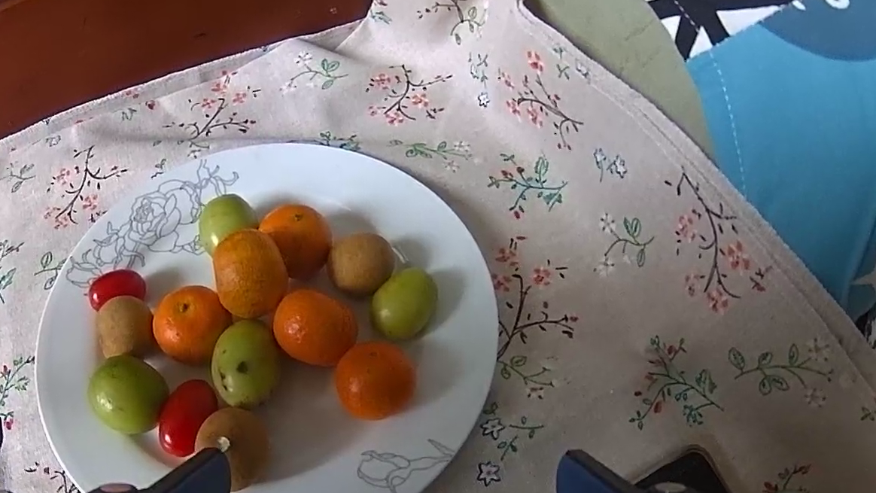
**If the brown fruit @ (235, 431) were picked up and set down at the orange @ (372, 377), which way would it have moved across the image: left or right?**
right

**If someone slid the orange @ (372, 377) over to the white plate @ (344, 472), would it travel up or down in the frame?**
down

**one word, left or right: which side of the white plate @ (344, 472) is the phone on in the picture?**
right

**Is the orange @ (372, 377) wider than what fits between fingers that open to 6 cm? True or false?**
false

**As seen in the frame, should the orange @ (372, 377) be carried up or down to reach the phone?**
down

